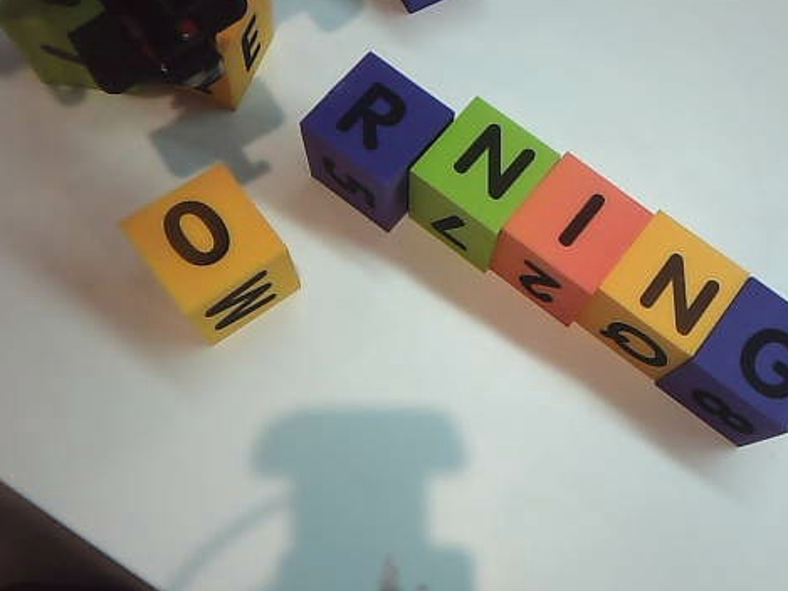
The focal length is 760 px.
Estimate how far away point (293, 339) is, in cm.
36.3
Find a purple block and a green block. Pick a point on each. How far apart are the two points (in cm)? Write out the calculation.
Purple block: at (378, 121), depth ≈ 33.7 cm
Green block: at (488, 163), depth ≈ 33.1 cm
Difference across the image ≈ 5.2 cm
Depth difference = 33.7 - 33.1 = 0.6 cm
Straight-line distance = sqrt(difference across the image^2 + depth difference^2) = sqrt(5.2^2 + 0.6^2) = 5.2 cm
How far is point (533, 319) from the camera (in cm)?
37.9
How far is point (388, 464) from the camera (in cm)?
35.2
